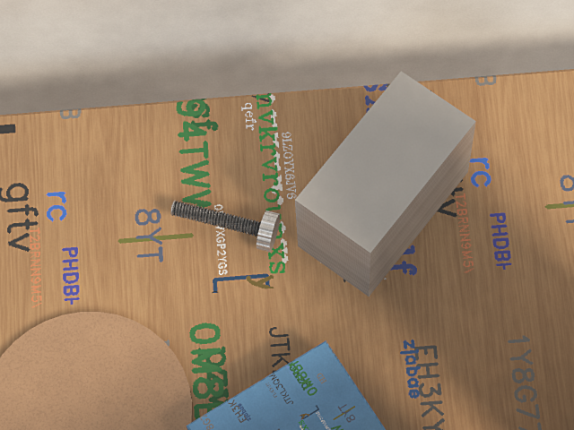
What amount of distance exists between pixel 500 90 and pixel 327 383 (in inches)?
7.26

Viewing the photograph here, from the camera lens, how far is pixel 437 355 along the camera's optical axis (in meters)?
0.899

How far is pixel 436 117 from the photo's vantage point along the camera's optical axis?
0.877 meters

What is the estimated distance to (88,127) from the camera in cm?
94.7

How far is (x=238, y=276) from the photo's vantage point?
916 millimetres

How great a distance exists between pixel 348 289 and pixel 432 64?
19.2 centimetres

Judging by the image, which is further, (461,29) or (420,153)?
(461,29)

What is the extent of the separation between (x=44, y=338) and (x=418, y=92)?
0.213 metres

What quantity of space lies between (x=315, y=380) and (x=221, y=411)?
0.149 ft

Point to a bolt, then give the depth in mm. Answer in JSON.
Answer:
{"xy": [233, 222], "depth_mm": 913}

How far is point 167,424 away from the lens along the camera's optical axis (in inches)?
34.87

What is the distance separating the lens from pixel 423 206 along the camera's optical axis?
892 mm

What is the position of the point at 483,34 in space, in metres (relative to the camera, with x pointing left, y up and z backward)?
(-0.107, 0.098, -1.023)

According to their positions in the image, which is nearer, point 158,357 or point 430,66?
point 158,357

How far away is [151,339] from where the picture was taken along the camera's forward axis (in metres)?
0.901

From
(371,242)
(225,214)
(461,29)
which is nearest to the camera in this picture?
(371,242)

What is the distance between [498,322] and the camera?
0.904m

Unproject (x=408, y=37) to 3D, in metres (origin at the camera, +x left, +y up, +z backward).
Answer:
(-0.066, 0.096, -1.019)
